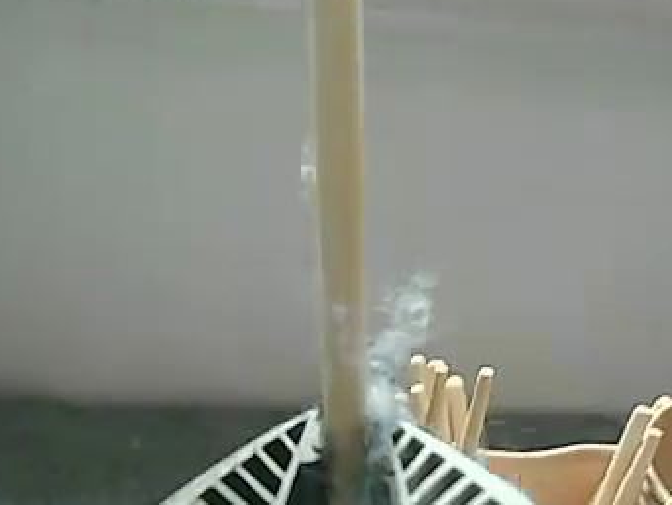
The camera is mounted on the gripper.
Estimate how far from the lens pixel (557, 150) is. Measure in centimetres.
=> 48.1 cm
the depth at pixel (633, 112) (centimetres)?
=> 47.2 cm
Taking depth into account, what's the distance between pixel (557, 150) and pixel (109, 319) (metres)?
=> 0.271 m
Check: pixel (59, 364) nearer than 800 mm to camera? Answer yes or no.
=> Yes
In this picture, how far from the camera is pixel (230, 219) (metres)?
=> 0.491 m
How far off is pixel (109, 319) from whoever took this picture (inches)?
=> 20.4 in
